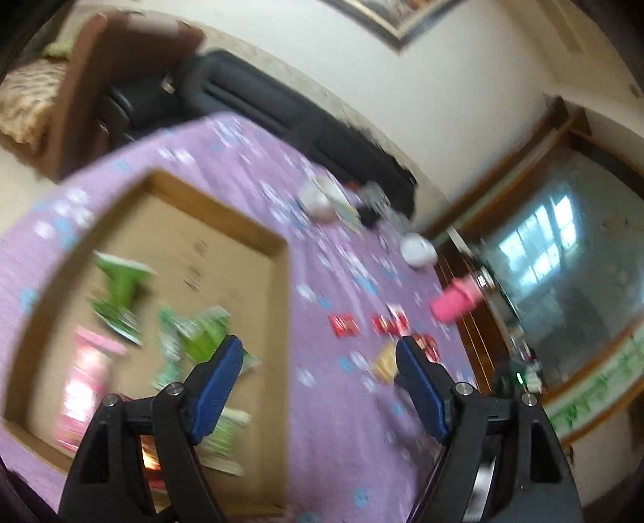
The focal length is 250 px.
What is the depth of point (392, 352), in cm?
36.4
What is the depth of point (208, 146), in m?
0.383
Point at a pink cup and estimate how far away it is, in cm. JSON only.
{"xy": [457, 303], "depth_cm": 56.2}
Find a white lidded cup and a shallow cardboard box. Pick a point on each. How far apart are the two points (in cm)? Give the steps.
White lidded cup: pixel (416, 249), depth ≈ 67.0 cm
Shallow cardboard box: pixel (282, 257), depth ≈ 30.7 cm
Gap in the image plane ≈ 32.7 cm
Depth gap = 67.0 - 30.7 = 36.3 cm
Straight-line distance = √(gap in the image plane² + depth gap²) = √(32.7² + 36.3²) = 48.9 cm
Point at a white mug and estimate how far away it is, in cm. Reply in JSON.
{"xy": [318, 199], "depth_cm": 43.3}
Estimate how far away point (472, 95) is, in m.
1.248
